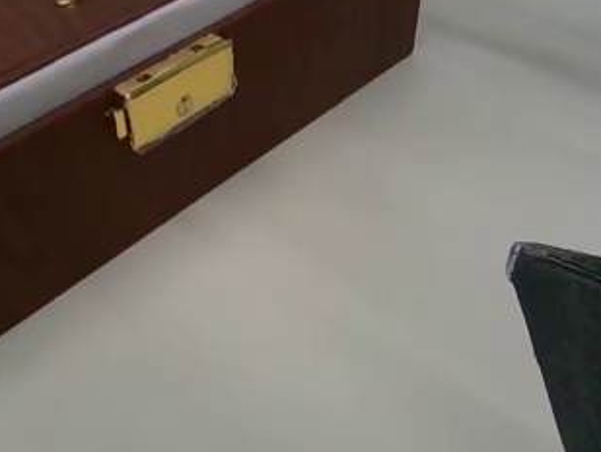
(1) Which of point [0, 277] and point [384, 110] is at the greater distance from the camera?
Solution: point [384, 110]
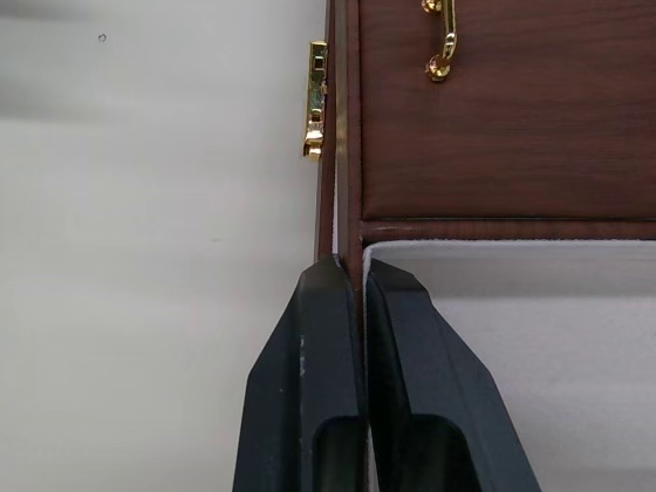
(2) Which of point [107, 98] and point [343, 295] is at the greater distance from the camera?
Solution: point [107, 98]
